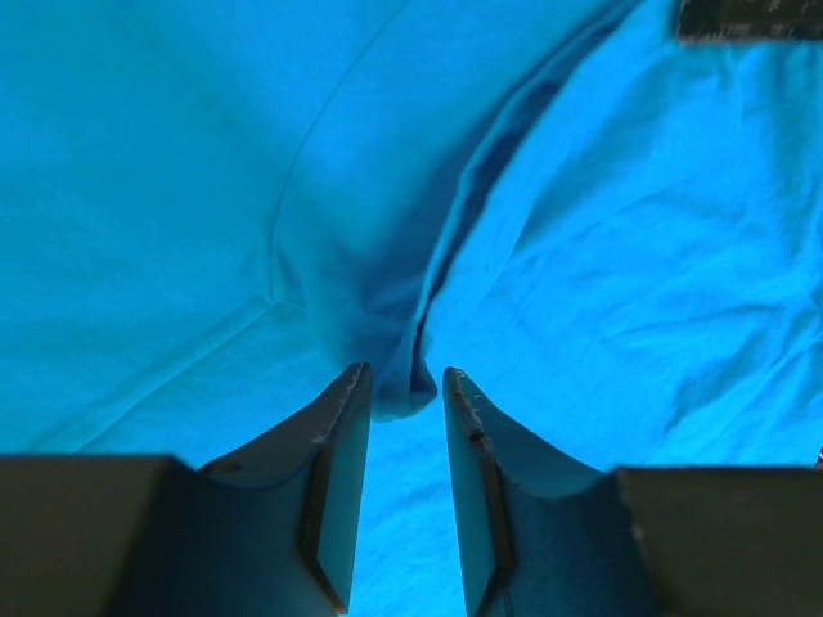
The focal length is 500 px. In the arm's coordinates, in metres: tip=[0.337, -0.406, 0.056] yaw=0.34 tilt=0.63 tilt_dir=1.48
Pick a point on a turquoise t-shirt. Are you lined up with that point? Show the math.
Turquoise t-shirt: at (386, 321)
Spot straight below the gripper: (392, 356)
Offset right in the picture ≈ 0.000 m
Offset up in the picture ≈ 0.009 m
Picture right, in the arm's axes = (cos(yaw), sin(yaw)) = (cos(0.34), sin(0.34)) = (0.943, 0.333)
Picture up, in the arm's axes = (-sin(yaw), cos(yaw)) = (-0.333, 0.943)
Move = offset right * picture right + offset up * picture up = 0.000 * (0.943, 0.333) + 0.009 * (-0.333, 0.943) = (-0.003, 0.008) m
Target = tip + move = (0.337, -0.406) + (-0.003, 0.008) = (0.334, -0.398) m
Distance to move = sqrt((-0.003)^2 + 0.008^2) = 0.009 m
Lined up (within 0.02 m)? 0.009 < 0.02, so yes
